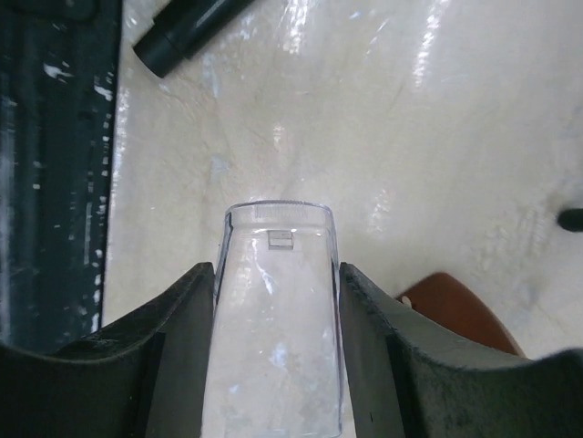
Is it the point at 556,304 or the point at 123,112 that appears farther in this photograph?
the point at 556,304

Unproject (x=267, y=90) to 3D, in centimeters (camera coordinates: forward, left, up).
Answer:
(26.7, 1.6, 8.6)

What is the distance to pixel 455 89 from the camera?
0.933ft

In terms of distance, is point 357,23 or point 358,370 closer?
point 358,370

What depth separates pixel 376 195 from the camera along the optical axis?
0.298m

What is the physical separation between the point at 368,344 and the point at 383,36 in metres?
0.233

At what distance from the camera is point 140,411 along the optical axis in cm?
6.5

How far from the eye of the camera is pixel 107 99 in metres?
0.251

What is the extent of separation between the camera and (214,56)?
25.6cm

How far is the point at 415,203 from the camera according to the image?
305mm

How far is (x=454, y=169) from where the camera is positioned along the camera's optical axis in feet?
0.989

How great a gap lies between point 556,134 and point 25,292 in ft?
1.350

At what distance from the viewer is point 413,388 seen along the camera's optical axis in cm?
6.5

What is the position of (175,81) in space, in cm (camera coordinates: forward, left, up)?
(25.7, 7.6, 8.9)

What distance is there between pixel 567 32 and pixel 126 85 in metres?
0.308

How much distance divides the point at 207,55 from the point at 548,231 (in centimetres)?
29.9

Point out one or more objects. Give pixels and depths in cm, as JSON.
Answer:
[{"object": "brown metronome", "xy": [456, 315], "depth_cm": 27.8}]

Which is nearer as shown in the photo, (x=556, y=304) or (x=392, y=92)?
(x=392, y=92)
